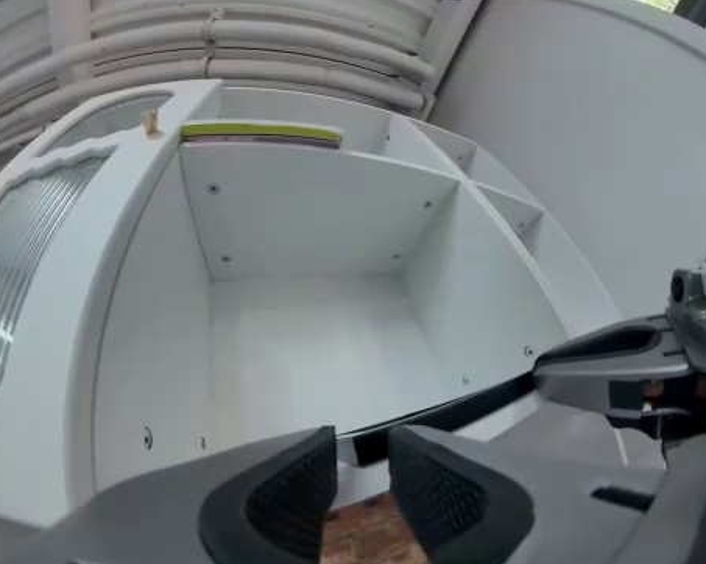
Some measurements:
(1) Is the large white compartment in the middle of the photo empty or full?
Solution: Empty
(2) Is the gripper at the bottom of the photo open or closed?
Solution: It is partly open, with a small gap between its two fingers.
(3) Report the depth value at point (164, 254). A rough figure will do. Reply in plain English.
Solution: I'd estimate 199mm.
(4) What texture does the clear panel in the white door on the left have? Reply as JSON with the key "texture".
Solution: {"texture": "ribbed"}
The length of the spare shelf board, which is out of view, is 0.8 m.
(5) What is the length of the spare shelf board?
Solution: 0.8 m
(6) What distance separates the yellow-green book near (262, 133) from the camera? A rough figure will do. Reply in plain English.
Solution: The depth is 253mm.
